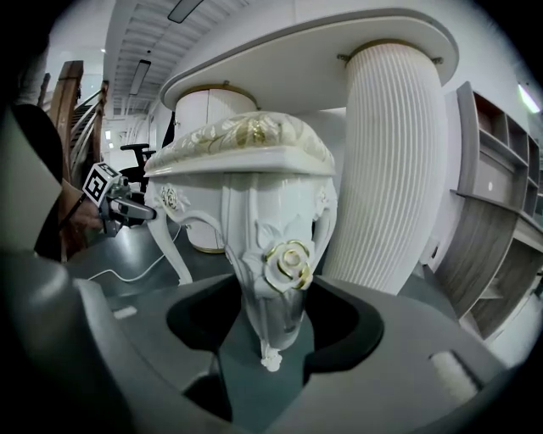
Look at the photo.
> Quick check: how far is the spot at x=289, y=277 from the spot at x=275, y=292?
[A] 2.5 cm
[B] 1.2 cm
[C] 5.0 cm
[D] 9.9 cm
[B]
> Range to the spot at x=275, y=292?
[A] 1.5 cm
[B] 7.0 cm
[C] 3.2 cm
[B]
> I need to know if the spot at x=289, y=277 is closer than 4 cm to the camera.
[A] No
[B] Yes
[A]
